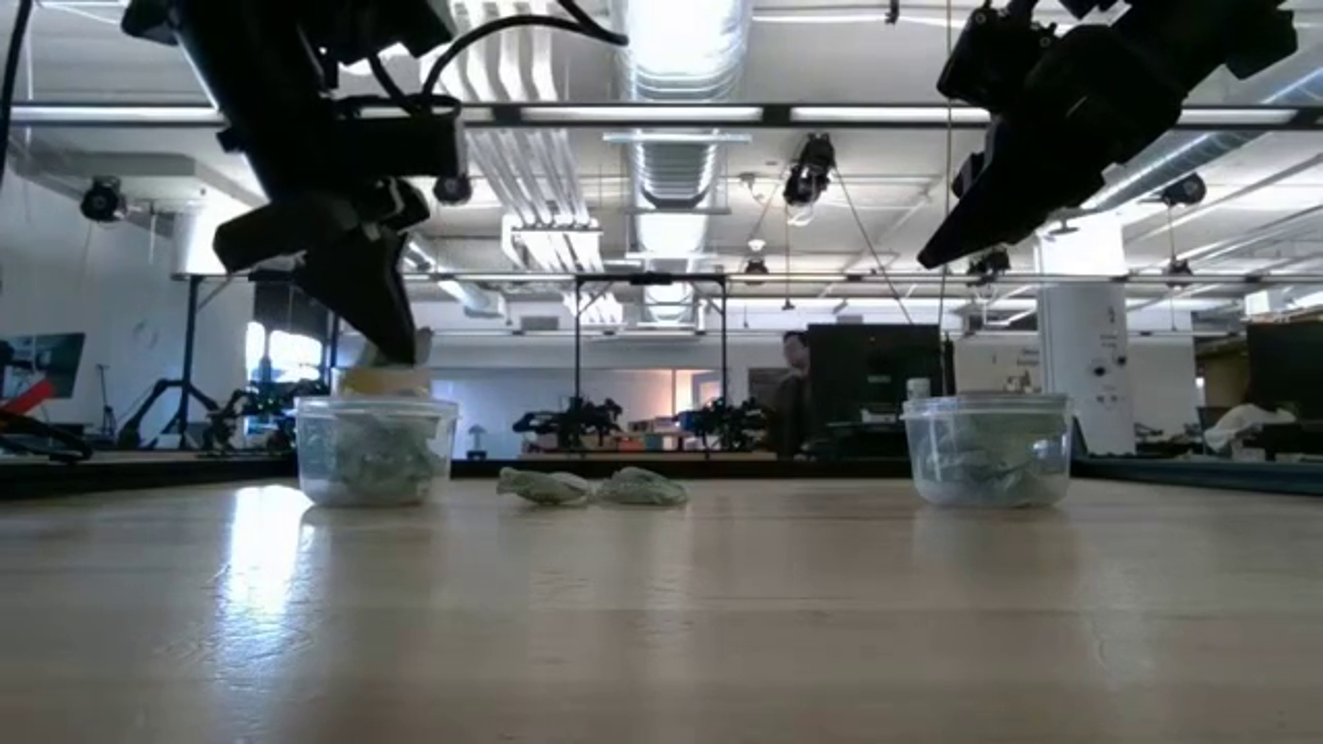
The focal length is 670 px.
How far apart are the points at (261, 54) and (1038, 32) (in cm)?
39.3
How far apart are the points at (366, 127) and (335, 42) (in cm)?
4.2
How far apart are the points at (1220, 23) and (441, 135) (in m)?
0.41
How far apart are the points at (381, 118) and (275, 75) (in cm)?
5.2
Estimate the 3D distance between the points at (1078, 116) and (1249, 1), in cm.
12.5
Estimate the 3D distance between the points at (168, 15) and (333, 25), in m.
0.08
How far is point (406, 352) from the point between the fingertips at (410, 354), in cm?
0.5
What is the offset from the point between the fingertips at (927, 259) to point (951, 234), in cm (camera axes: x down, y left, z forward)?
-1.1, -0.7, -1.7
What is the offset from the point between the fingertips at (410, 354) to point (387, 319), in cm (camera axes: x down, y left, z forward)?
-2.0, 0.7, -1.8
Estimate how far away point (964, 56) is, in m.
0.37
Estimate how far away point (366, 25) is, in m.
0.34
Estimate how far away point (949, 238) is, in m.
0.37
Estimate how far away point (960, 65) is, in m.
0.38
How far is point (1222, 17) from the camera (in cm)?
34.6
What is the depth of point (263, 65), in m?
0.34
